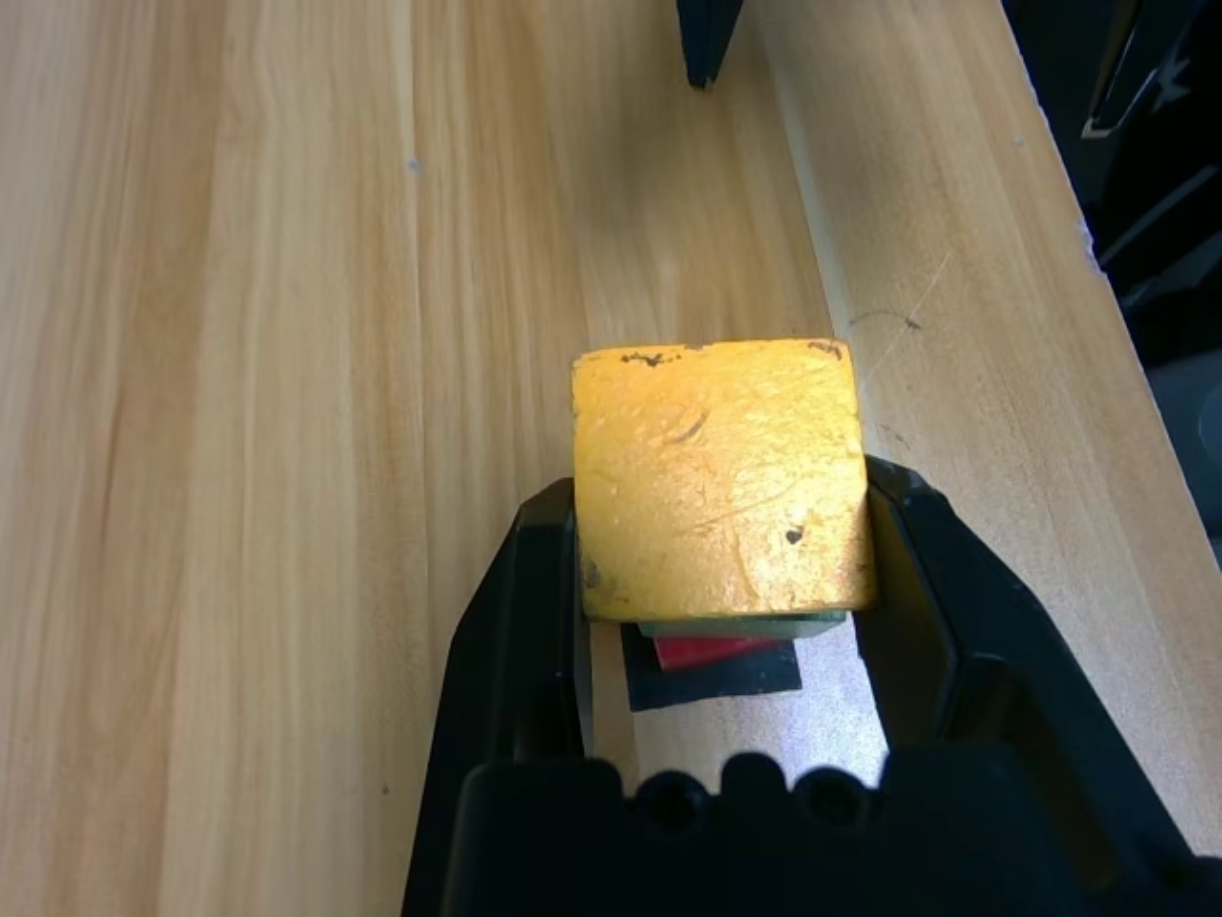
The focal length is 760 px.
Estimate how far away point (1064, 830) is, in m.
0.066
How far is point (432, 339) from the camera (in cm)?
26.0
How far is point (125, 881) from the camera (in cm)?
20.6
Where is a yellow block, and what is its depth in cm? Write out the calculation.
Position in the image: (718, 463)
Edges: (575, 488), (864, 471)
Apparent size = sqrt((864 - 575)^2 + (488 - 471)^2) = 289 px
Physical size: about 4.1 cm
Depth = focal length * physical size / apparent size = 760 * 4.1 / 289 = 10.8 cm
